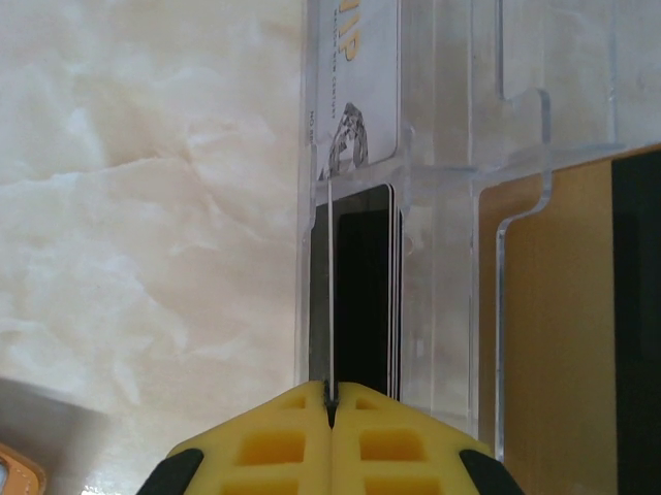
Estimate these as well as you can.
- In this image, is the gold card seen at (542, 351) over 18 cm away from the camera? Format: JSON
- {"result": false}
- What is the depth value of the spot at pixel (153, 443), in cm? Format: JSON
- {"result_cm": 15.1}
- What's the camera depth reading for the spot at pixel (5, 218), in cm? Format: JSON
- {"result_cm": 15.3}
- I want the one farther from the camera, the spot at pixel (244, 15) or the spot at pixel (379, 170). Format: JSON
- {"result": "spot at pixel (244, 15)"}
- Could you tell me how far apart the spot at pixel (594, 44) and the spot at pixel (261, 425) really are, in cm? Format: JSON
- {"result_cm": 18.9}
